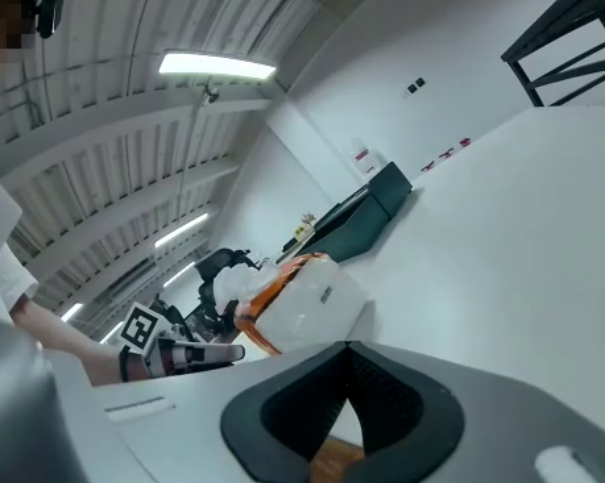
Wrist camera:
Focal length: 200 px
> In terms of depth, which comes first from the camera: the spot at pixel (334,71) or the spot at pixel (459,266)?
spot at pixel (459,266)
> What distance is the spot at pixel (282,171) from the camera at in m?
3.33
> What's the camera depth reading for the spot at pixel (364,137) in m?
2.39
> distance camera the spot at pixel (351,86)
Measure in m.
2.17
> i need the depth for the spot at pixel (248,125)
Measure in m.
3.27
